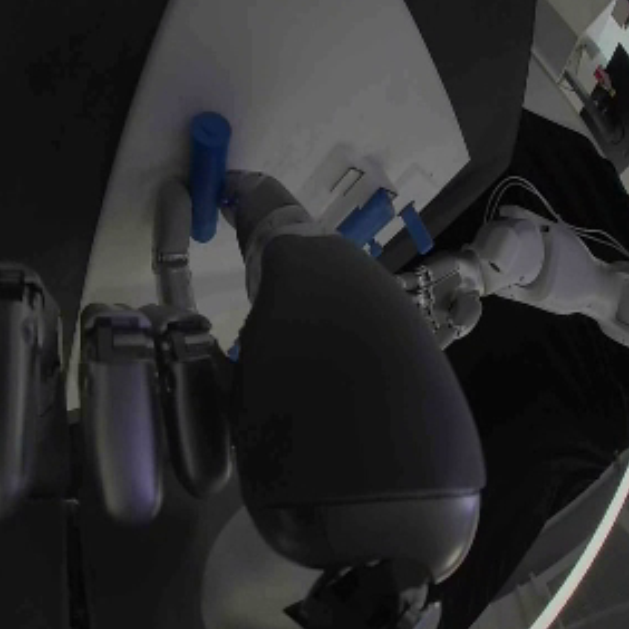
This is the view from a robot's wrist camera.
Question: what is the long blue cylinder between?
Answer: it's between the thumb and a finger of the robot hand.

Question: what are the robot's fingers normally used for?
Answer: gripping and handling objects

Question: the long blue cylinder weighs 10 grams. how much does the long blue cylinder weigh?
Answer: it weighs 10 grams.

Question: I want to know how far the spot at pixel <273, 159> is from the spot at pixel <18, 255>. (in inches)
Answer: 4.6 inches

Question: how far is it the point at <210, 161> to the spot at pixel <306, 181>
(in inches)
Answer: 3.2 inches

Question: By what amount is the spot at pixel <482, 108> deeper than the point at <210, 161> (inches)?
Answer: 6.2 inches

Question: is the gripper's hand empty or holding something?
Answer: holding something

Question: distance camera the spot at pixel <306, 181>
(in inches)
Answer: 6.5 inches

